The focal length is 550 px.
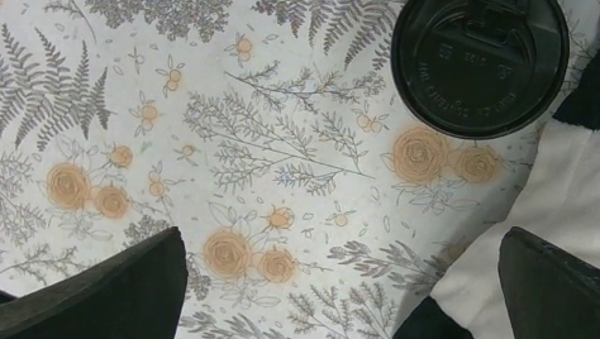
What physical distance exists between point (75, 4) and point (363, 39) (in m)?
0.23

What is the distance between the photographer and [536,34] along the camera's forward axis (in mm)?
256

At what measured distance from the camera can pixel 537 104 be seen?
0.870 feet

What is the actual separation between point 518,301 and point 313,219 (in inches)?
11.72

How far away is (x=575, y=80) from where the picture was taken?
1.190 feet

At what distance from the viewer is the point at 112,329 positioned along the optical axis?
106mm

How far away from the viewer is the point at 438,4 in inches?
10.50

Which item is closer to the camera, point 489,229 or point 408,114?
point 489,229

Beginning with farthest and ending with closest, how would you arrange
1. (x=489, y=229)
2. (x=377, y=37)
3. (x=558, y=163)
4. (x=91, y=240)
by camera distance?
(x=91, y=240), (x=377, y=37), (x=489, y=229), (x=558, y=163)

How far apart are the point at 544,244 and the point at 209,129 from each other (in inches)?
13.40

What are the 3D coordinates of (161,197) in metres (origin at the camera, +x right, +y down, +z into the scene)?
(-0.111, 0.023, 0.452)

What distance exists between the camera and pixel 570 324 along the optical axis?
9.8cm

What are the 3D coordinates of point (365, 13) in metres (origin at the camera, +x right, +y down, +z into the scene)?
(0.047, -0.112, 0.391)

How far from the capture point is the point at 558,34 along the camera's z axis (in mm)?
255

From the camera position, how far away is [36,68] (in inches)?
18.20

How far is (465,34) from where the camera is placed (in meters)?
0.27

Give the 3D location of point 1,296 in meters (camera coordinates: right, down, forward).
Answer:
(-0.263, 0.113, 0.505)

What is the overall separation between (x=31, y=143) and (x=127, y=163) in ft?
0.29

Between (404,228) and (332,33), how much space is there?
0.15m

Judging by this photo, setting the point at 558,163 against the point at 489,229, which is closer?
the point at 558,163

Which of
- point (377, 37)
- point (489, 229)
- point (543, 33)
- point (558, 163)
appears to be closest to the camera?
point (543, 33)

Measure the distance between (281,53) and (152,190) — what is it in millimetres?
153

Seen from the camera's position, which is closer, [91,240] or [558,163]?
[558,163]
